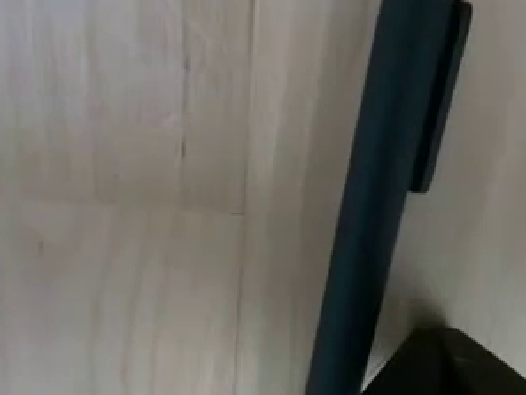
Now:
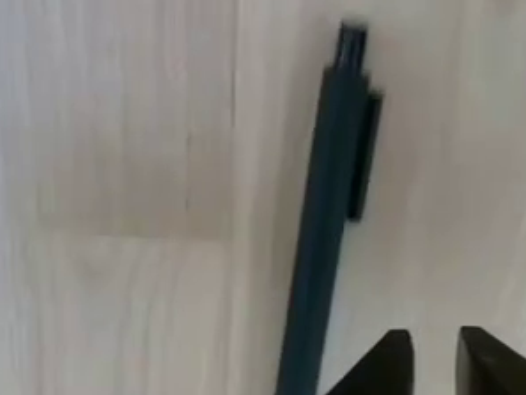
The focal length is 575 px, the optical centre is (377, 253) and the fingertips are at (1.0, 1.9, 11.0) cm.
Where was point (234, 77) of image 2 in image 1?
out of view
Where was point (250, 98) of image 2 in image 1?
[278, 3]
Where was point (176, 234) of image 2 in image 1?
[168, 202]
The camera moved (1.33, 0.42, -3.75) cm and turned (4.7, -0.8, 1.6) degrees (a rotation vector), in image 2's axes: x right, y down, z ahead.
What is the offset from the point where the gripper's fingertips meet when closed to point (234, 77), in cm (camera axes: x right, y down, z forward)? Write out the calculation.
Same point in image 1: out of view, so can't triangulate
Depth by eye ≈ 12.4 cm
Right of the camera = (x - centre x) · depth / focal length = (234 - 377) · 12.4 / 575 = -3.1 cm
Down from the camera = (y - centre y) · depth / focal length = (77 - 253) · 12.4 / 575 = -3.8 cm
From the fingertips = (right, down, depth) - fingertips = (-3.1, -3.8, 12.4) - (1.0, 1.9, 11.0) = (-4.1, -5.7, 1.4) cm
Between the fingers? no
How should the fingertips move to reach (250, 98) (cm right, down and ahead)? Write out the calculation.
Same point in image 1: (278, 3)
Lens distortion: small
Corrected for the turn = (278, 3) rotated by (-4.7, 0.8, -1.6) degrees = (283, 60)
Shift in y = 60 - 98 = -38 px
Pixels from centre = 60 - 253 = -193 px
Depth = (focal length · move down - pixels from centre · move ahead) / shift = (575 · 0.42 - (-193) · (-3.75)) / (-38) = (241.5 - 723.75) / (-38) = -482.25 / (-38) = 12.7 cm
Right of the camera = (x - centre x) · depth / focal length = (250 - 377) · 12.7 / 575 = -2.8 cm
Down from the camera = (y - centre y) · depth / focal length = (98 - 253) · 12.7 / 575 = -3.4 cm
From the fingertips = (right, down, depth) - fingertips = (-2.8, -3.4, 12.7) - (1.0, 1.9, 11.0) = (-3.8, -5.3, 1.7) cm
Between the fingers? no
